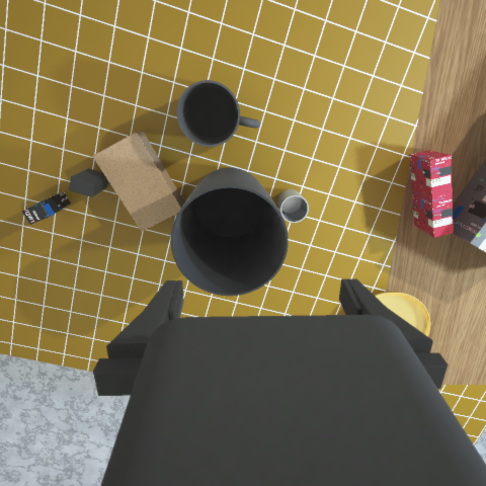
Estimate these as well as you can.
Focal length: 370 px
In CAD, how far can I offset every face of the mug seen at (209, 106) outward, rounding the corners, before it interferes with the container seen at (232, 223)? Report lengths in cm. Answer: 3.4 cm
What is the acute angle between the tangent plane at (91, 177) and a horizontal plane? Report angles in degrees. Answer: 89°
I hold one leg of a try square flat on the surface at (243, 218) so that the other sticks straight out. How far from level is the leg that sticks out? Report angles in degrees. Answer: 90°
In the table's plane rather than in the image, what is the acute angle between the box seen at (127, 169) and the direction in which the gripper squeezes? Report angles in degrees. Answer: 63°
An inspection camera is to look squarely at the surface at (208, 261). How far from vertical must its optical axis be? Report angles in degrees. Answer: 87°
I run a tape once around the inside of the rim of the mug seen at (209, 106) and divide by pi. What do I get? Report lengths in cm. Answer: 6.9 cm
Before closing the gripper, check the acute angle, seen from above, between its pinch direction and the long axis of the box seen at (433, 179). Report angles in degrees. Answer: 77°
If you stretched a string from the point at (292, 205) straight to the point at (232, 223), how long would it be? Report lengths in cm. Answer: 9.4 cm
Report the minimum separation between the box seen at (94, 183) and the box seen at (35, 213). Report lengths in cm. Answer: 3.8 cm
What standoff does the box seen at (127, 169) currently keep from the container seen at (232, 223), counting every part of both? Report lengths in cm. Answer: 0.9 cm
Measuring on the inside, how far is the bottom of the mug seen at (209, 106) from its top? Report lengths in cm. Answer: 7.6 cm
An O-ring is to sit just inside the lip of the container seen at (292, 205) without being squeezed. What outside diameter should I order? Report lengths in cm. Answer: 3.6 cm
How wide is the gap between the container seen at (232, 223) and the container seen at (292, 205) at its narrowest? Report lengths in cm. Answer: 1.3 cm
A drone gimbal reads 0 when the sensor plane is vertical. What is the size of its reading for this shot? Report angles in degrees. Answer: 70°
